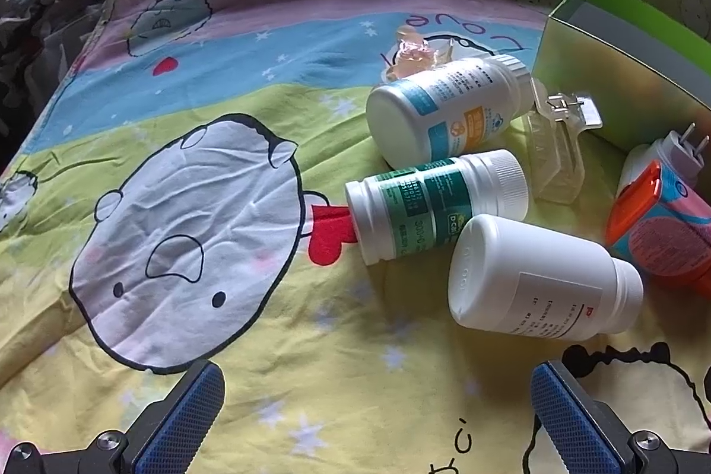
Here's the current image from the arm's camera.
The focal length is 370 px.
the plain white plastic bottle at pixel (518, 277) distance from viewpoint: 12 cm
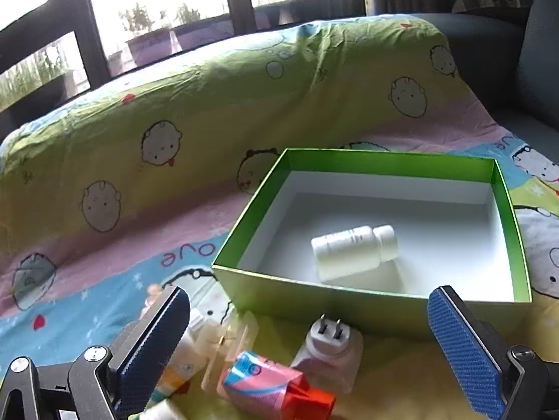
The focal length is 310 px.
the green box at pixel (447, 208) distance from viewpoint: 37 cm
